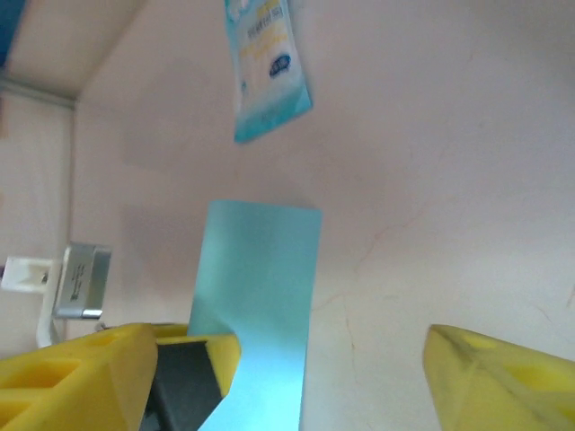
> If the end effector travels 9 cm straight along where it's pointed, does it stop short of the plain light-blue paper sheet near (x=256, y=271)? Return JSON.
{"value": true}
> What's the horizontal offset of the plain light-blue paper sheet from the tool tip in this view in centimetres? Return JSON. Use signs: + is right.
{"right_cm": -2.4}
